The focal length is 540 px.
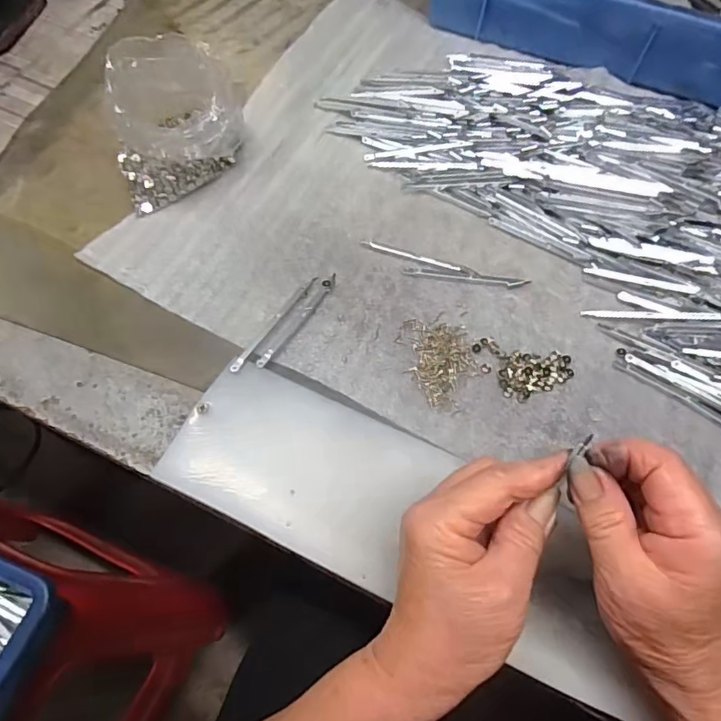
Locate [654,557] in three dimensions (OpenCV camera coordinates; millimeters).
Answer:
(124, 83, 228)

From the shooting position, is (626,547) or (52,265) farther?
(52,265)

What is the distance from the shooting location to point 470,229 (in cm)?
42.7

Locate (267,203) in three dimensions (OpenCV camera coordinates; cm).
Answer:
(-7.4, -12.4, 42.9)

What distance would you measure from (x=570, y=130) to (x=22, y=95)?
470 mm

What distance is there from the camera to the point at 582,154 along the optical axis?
430 mm

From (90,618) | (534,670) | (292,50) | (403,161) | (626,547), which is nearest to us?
(626,547)

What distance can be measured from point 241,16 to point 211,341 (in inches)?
14.06

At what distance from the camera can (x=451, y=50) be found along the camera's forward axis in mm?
511

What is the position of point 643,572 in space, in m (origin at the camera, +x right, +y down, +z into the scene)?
(0.118, 0.088, 0.225)

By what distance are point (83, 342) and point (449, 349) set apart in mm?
253

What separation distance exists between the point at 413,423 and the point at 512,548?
0.436 feet

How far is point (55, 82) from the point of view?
48.0 centimetres

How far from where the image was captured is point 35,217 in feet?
1.343

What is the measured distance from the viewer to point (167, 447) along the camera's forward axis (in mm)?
338

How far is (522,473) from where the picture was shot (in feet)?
0.785

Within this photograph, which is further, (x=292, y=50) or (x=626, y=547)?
(x=292, y=50)

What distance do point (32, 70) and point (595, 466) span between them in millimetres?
555

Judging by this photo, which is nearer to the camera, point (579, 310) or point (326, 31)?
point (579, 310)

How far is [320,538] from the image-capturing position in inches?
12.41

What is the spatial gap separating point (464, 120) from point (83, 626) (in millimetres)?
703

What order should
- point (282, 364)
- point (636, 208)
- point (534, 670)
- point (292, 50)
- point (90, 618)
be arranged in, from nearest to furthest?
point (534, 670) → point (282, 364) → point (636, 208) → point (292, 50) → point (90, 618)

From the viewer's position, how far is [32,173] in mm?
429
